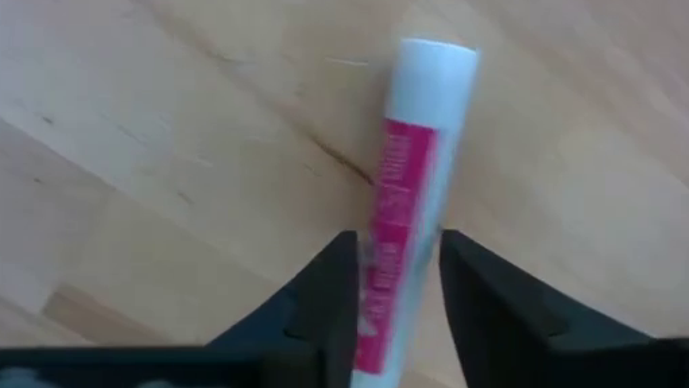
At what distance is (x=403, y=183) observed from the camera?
0.100m

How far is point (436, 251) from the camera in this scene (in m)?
0.124

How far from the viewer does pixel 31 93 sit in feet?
0.383

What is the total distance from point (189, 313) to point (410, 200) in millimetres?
79

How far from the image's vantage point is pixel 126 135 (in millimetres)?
120

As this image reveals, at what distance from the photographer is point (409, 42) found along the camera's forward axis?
0.098 m

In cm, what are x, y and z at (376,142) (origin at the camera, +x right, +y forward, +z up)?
(0.9, 12.0, 1.4)

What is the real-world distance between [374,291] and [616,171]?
3.12 inches

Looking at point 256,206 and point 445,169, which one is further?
point 256,206

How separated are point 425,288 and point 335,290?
0.213 ft

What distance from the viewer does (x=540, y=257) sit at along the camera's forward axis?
0.130 metres

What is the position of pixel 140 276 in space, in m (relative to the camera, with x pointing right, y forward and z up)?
(-0.059, 0.132, -0.024)

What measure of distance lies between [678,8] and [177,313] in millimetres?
166

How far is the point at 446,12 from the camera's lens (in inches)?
4.36

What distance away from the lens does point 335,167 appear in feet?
0.402

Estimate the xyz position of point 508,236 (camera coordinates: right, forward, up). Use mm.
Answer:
(49, 128, -13)

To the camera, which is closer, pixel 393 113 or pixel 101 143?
pixel 393 113

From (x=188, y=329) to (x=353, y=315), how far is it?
2.71 inches

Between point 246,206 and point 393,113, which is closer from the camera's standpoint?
point 393,113

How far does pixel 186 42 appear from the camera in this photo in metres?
0.113
